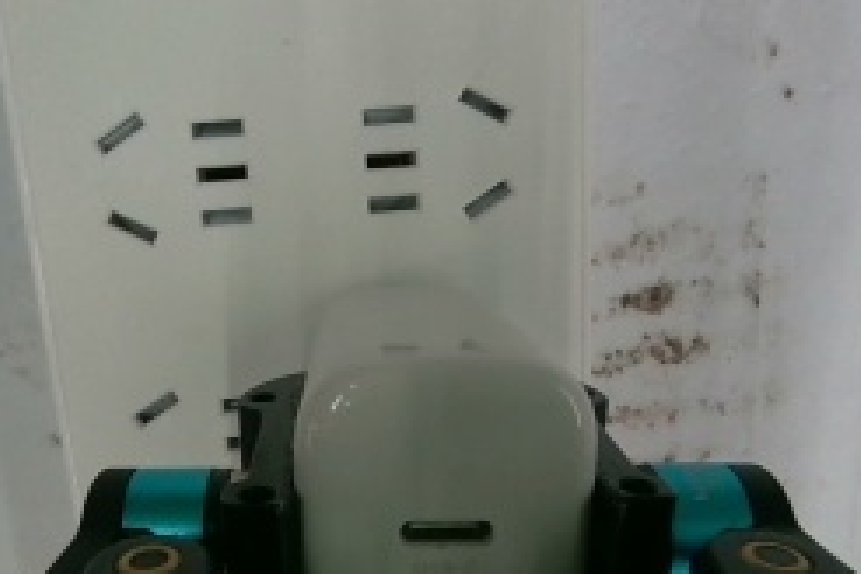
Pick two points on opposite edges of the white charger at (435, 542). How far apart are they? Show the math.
True size: about 2.9 cm
Edges: (306, 542), (582, 542)
Size in pixels = 582 - 306 = 276 px
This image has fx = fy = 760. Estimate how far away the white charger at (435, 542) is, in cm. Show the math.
Distance from the camera = focal length * true size / size in pixels = 760 * 2.9 / 276 = 8.0 cm
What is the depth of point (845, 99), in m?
0.141
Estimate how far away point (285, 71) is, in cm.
11.0
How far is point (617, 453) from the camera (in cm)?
8.8
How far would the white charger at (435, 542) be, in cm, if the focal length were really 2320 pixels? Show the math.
Distance from the camera = focal length * true size / size in pixels = 2320 * 2.9 / 276 = 24.4 cm
